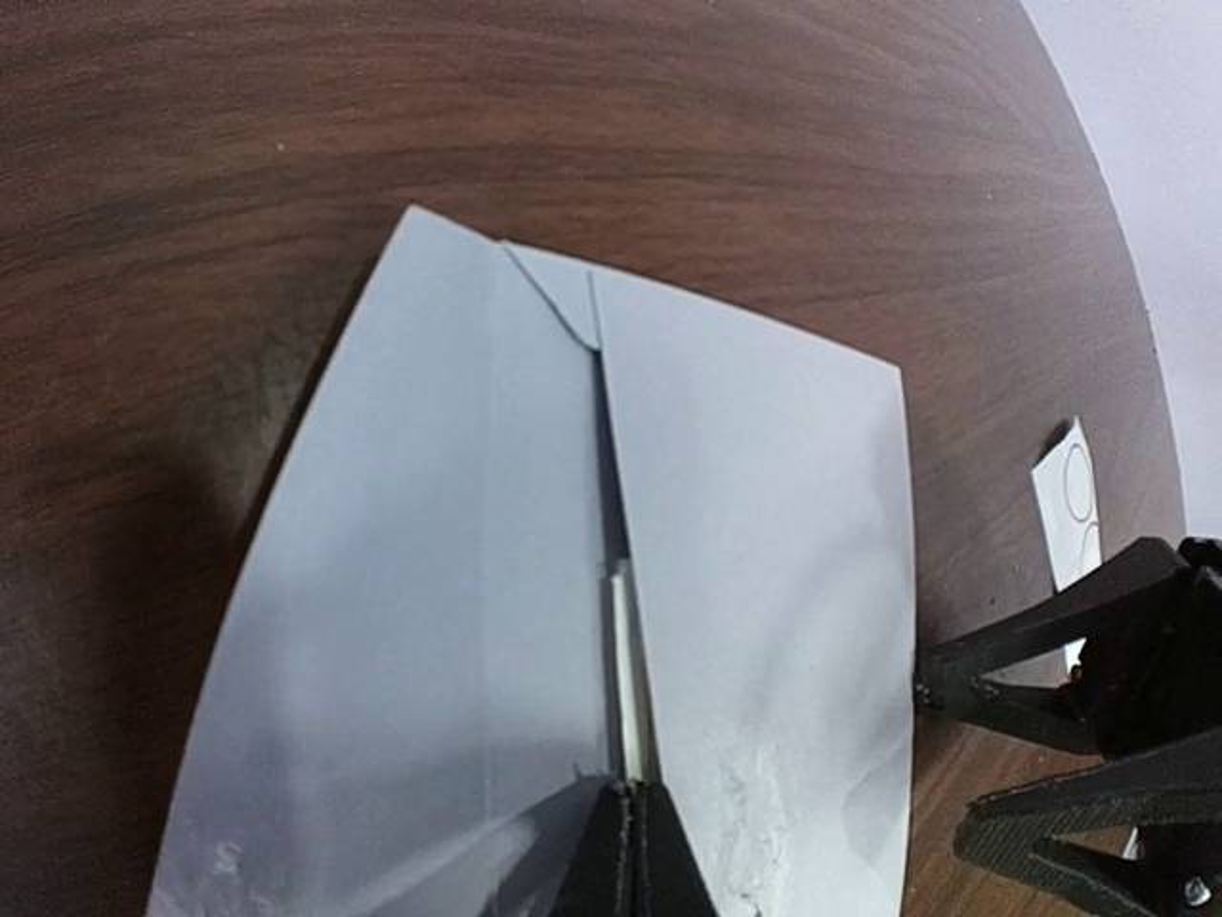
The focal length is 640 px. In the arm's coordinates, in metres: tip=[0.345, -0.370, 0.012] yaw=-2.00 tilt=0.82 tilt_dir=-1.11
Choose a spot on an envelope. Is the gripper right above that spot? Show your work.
Envelope: at (766, 554)
Spot straight below the gripper: (618, 804)
Offset right in the image: about 0.029 m
Offset up in the image: about 0.043 m
Image right, in the arm's axes = (cos(yaw), sin(yaw)) = (cos(-2.00), sin(-2.00)) = (-0.416, -0.909)
Image up, in the arm's axes = (-sin(yaw), cos(yaw)) = (0.909, -0.416)
Move = offset right * image right + offset up * image up = 0.029 * (-0.416, -0.909) + 0.043 * (0.909, -0.416) = (0.027, -0.044) m
Target = tip + move = (0.345, -0.370) + (0.027, -0.044) = (0.372, -0.414) m
Length of the move = sqrt(0.027^2 + (-0.044)^2) = 0.052 m
Lined up (within 0.02 m)? 0.052 >= 0.02, so no
